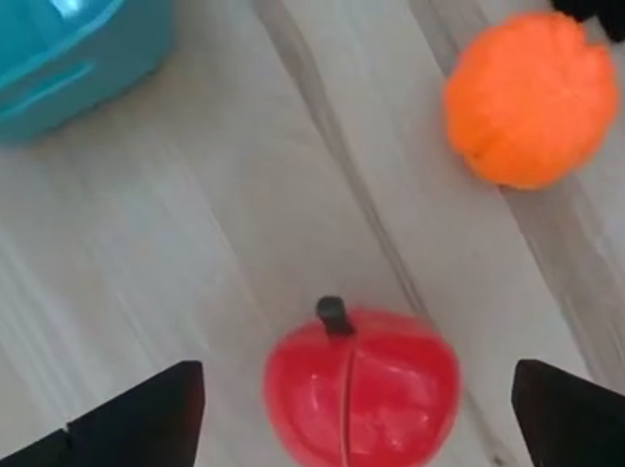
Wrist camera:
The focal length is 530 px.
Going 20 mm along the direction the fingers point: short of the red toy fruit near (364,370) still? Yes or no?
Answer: yes
